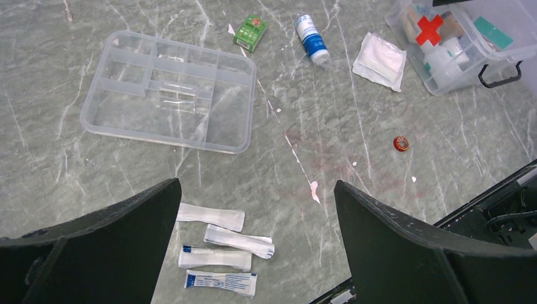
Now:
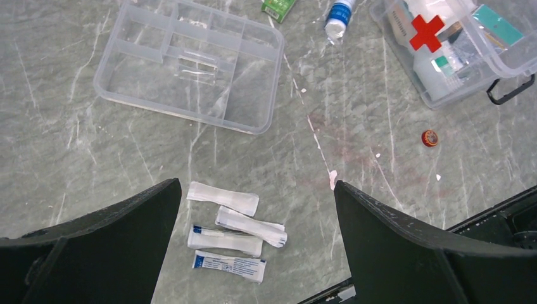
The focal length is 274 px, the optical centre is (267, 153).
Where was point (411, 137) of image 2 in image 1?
[384, 144]
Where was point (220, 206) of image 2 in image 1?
[207, 224]
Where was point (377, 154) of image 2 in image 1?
[354, 163]
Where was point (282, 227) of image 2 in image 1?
[269, 239]
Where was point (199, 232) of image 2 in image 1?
[189, 251]
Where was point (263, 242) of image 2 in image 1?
[252, 255]
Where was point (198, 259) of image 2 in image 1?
[190, 278]
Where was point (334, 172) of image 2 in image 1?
[315, 183]
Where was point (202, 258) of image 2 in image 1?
[193, 277]
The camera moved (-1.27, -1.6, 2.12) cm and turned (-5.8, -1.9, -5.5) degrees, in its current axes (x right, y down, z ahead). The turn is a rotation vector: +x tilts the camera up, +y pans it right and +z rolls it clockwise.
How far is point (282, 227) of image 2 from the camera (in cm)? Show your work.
Same point in image 1: (269, 239)
Lens distortion: small
Without the rotation = (269, 239) rotated by (5.8, 1.9, 5.5) degrees = (271, 210)
Disparity in y = 210 - 227 = -17 px
Pixels from centre = 210 - 153 = 57 px
Depth = (focal length * move down - pixels from centre * move ahead) / disparity = (274 * (-1.6) - 57 * 2.12) / (-17) = (-438.4 - 120.84) / (-17) = -559.24 / (-17) = 32.9 cm
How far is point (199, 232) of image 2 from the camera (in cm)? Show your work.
Same point in image 1: (189, 251)
Lens distortion: small
Without the rotation = (189, 251) rotated by (5.8, 1.9, 5.5) degrees = (193, 213)
Disparity in y = 213 - 232 = -19 px
Pixels from centre = 213 - 153 = 60 px
Depth = (focal length * move down - pixels from centre * move ahead) / disparity = (274 * (-1.6) - 60 * 2.12) / (-19) = (-438.4 - 127.2) / (-19) = -565.6 / (-19) = 29.8 cm
